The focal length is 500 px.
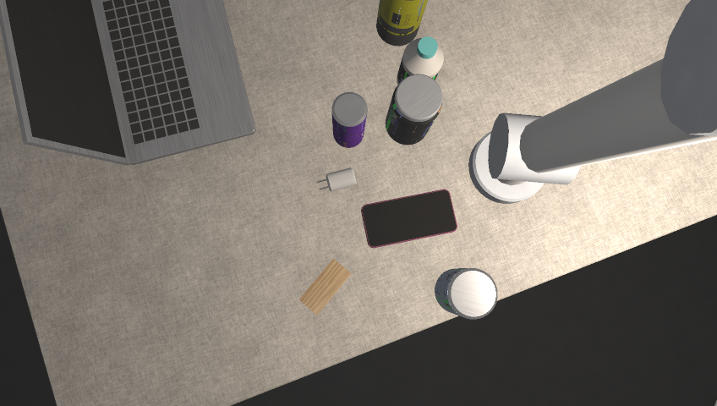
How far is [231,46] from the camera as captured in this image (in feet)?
2.839

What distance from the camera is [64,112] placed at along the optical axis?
71.7cm

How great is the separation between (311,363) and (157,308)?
10.49 inches

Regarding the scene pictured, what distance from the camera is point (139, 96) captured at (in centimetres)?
84.6

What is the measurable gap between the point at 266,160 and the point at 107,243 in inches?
11.59

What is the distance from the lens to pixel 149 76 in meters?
0.852

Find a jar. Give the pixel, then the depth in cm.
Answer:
(413, 109), 72.6 cm

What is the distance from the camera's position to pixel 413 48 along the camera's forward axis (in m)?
0.773

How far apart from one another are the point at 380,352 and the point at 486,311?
932 millimetres

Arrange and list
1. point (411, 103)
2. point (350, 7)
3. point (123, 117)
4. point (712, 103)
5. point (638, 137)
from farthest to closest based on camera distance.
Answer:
point (350, 7) > point (123, 117) > point (411, 103) > point (638, 137) > point (712, 103)

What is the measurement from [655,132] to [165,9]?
2.603 feet

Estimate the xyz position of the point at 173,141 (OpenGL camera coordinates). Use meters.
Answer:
(-0.311, 0.103, -0.839)

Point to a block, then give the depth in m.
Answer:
(325, 287), 0.802 m

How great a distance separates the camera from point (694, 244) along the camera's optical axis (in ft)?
5.486

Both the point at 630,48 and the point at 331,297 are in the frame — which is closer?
the point at 331,297

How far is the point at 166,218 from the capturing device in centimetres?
83.2

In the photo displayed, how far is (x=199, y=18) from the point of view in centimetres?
87.1

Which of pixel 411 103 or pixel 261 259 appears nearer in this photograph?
pixel 411 103

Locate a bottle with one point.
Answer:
(421, 58)

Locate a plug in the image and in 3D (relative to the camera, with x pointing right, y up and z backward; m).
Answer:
(340,179), at (-0.030, 0.038, -0.823)

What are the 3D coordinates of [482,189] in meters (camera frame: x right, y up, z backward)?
(0.207, 0.023, -0.831)
